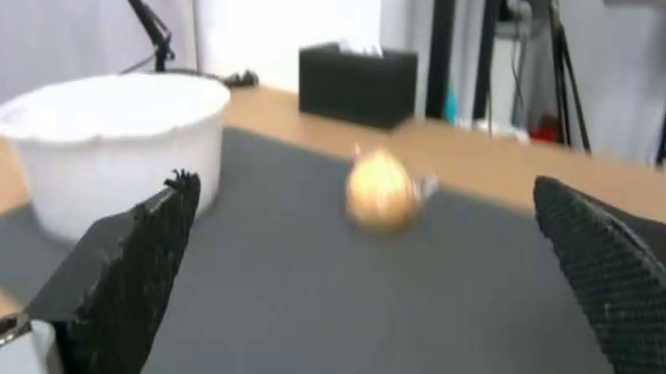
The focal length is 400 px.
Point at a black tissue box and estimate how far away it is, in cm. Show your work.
Location: (349, 86)
Opposite edges: (299, 78), (414, 92)
Apparent size = √((414 − 299)² + (92 − 78)²) = 116 px
Actual size ≈ 22.5 cm
Depth = focal length × actual size ÷ apparent size = 400 × 22.5 ÷ 116 = 77.6 cm
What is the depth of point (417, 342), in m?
0.314
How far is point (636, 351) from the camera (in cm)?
8.5
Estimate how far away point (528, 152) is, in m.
0.666
